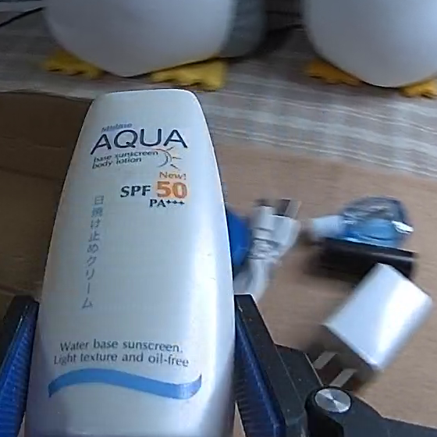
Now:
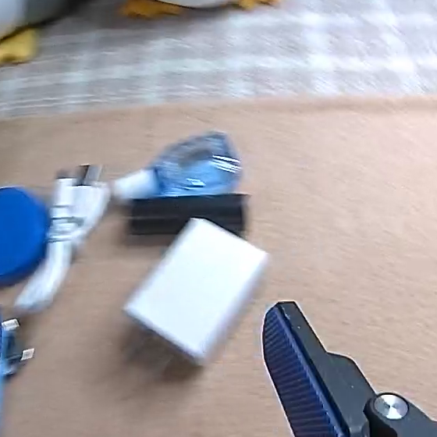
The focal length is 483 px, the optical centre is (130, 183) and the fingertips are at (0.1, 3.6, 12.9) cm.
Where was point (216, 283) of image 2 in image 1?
[395, 317]
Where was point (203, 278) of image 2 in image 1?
[385, 313]
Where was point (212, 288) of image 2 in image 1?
[393, 321]
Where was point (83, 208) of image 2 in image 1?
[281, 235]
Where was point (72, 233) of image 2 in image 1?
[269, 254]
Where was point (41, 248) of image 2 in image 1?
[242, 261]
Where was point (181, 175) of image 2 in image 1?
[362, 227]
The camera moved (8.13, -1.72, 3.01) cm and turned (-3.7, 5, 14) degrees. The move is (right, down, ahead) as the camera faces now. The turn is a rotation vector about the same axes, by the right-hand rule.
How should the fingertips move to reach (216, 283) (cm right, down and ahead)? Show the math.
In image 1: (395, 317)
Lens distortion: too large to triangulate
Depth: about 17.3 cm
Right of the camera: about 3.2 cm
Down from the camera: about 3.7 cm
Offset = (right, down, depth) - fingertips = (3.2, 3.7, 17.3) - (0.1, 3.6, 12.9) = (3.1, 0.1, 4.4) cm
Is that point where the fingertips would close? no
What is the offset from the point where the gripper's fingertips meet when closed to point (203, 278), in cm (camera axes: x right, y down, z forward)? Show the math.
In image 1: (385, 313)
Lens distortion: too large to triangulate
Depth: about 17.5 cm
Right of the camera = (x - centre x) * depth / focal length = (203 - 130) * 17.5 / 483 = 2.6 cm
Down from the camera = (y - centre y) * depth / focal length = (278 - 183) * 17.5 / 483 = 3.4 cm
Offset = (right, down, depth) - fingertips = (2.6, 3.4, 17.5) - (0.1, 3.6, 12.9) = (2.5, -0.2, 4.6) cm
Is that point where the fingertips would close? no
